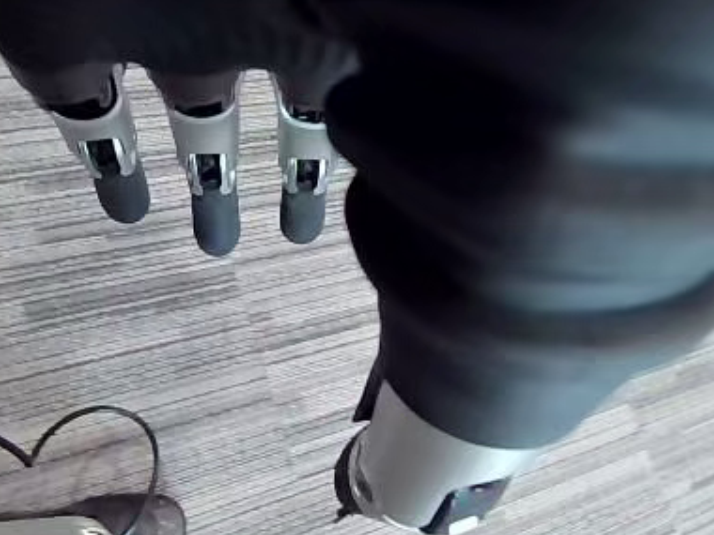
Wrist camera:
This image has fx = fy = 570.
<question>Could you check if the point at (481, 175) is closer to the camera than 49 millimetres?</question>
<answer>No</answer>
<question>Figure out whether the point at (598, 190) or the point at (185, 278) is nearer the camera.</question>
<answer>point at (598, 190)</answer>
<question>Which one is more distant from the lens: the point at (179, 312) or the point at (314, 70)?</question>
<answer>point at (179, 312)</answer>
<question>camera to the point at (188, 51) distance pls
Answer in mm. Digits only.</question>
<answer>92</answer>
